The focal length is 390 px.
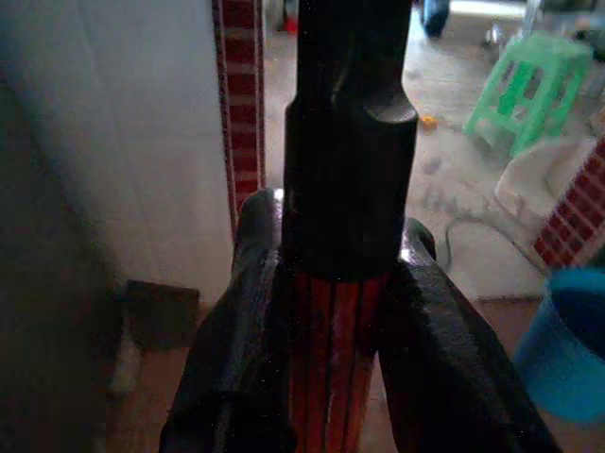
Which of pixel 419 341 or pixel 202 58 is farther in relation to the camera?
pixel 202 58

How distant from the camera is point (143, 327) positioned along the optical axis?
2.840 feet

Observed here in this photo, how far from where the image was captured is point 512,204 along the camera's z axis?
1301mm

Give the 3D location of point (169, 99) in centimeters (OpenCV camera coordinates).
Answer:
(-20.9, -19.2, 59.8)

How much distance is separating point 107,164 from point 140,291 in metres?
0.337

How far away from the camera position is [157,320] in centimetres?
88.0

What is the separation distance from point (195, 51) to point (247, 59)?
73 millimetres

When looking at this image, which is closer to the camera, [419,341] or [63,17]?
[419,341]

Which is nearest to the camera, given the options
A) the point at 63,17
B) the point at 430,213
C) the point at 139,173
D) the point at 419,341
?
the point at 419,341

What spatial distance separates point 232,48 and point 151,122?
0.182m

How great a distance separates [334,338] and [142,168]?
0.686 m

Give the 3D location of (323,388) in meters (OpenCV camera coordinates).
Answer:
(0.004, 0.036, 0.084)

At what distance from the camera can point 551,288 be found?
2.674 feet

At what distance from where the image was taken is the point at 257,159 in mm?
673

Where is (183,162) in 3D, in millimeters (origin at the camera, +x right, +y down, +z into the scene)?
(-212, -106, 678)

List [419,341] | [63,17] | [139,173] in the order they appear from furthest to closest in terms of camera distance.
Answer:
[139,173] > [63,17] > [419,341]

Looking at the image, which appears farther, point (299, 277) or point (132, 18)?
point (132, 18)

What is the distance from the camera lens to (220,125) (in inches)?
24.79

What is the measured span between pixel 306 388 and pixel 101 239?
824 mm

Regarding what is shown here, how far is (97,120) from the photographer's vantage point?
2.027 ft

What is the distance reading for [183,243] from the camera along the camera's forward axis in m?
0.817

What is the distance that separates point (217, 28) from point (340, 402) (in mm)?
556

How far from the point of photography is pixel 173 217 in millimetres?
768
